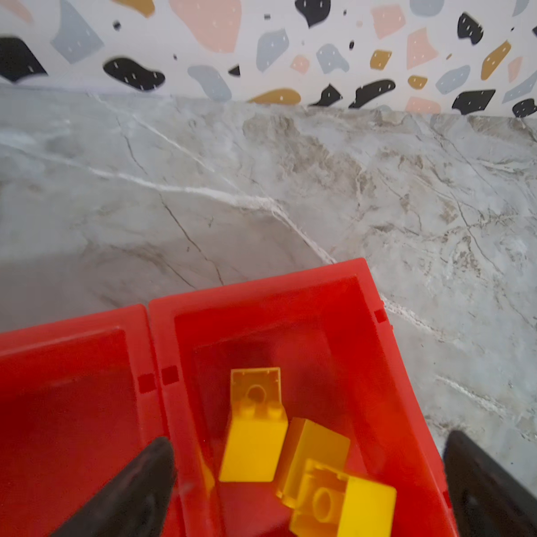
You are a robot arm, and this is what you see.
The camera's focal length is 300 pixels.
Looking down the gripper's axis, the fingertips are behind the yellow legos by 5.4 cm.
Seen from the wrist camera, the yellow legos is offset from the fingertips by 2.7 cm to the left.
